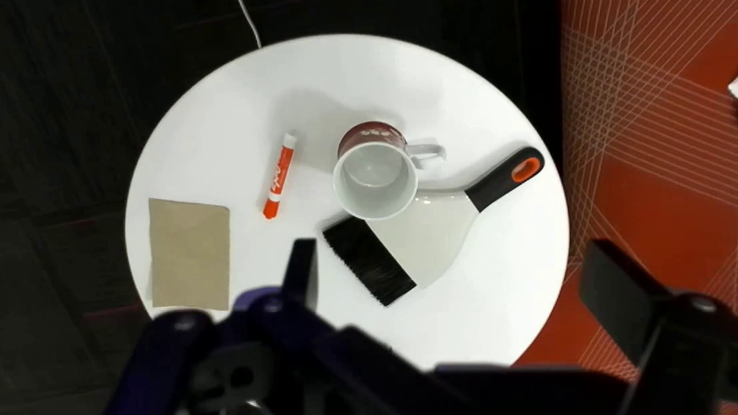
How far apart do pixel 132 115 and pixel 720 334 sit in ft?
4.665

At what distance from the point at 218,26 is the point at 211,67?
0.107m

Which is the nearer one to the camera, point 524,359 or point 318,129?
point 318,129

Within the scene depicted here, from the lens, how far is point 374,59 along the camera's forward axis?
577 millimetres

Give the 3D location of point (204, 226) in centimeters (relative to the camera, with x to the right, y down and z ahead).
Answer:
(-22.1, 2.6, 65.0)

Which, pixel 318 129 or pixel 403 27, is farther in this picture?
pixel 403 27

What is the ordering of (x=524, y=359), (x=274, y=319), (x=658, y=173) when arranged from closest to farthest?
(x=274, y=319)
(x=658, y=173)
(x=524, y=359)

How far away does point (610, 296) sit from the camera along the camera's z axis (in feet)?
0.470

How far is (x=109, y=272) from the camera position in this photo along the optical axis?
1.501m

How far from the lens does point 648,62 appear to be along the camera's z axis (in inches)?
35.79

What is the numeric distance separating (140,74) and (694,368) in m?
1.395

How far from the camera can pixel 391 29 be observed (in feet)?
4.187

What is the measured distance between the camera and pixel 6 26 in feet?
3.929

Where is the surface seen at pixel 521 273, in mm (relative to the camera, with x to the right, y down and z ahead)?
(219, 95, 713)

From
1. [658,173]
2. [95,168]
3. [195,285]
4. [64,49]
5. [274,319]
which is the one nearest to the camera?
[274,319]

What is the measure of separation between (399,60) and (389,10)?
754 millimetres

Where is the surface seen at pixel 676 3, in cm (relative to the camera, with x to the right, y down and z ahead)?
(53.9, -35.9, 87.3)

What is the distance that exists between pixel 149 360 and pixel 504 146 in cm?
58.5

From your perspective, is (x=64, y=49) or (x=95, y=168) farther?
(x=95, y=168)

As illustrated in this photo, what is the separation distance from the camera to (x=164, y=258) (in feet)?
2.187

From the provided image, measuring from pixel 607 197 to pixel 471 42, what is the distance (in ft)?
1.801

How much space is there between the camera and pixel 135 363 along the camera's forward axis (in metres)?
0.094

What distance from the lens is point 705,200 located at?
101.6 cm
